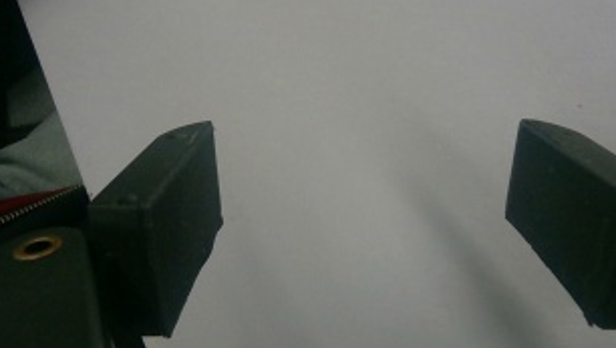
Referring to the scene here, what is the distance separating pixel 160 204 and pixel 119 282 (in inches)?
0.57

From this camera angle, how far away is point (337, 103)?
0.192 m

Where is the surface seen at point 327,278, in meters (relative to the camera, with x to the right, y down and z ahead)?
(0.007, 0.039, 0.163)

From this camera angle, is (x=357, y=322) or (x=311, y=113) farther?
(x=311, y=113)

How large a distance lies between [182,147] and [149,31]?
8.02 inches

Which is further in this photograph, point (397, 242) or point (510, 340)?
point (397, 242)

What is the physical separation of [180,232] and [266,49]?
0.517 ft

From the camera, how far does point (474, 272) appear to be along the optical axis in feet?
0.471

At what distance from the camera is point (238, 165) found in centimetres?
20.0

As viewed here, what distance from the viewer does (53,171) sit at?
13.01 inches

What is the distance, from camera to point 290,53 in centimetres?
21.4

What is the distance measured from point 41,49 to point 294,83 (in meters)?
0.207

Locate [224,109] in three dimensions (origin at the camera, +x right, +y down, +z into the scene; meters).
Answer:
(-0.041, -0.032, 0.217)

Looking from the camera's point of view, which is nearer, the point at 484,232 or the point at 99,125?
the point at 484,232

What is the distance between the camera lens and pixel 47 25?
0.315 meters

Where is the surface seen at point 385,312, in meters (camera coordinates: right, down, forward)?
(0.027, 0.048, 0.150)

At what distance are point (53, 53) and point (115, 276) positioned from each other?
27.9cm

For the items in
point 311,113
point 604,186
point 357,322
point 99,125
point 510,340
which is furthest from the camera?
point 99,125

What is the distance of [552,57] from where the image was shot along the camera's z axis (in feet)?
0.528

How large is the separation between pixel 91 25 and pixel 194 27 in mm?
89

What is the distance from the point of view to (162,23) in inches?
10.41

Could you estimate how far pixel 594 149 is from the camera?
84mm

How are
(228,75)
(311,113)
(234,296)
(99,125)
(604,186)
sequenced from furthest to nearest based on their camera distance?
(99,125) > (228,75) > (311,113) > (234,296) > (604,186)
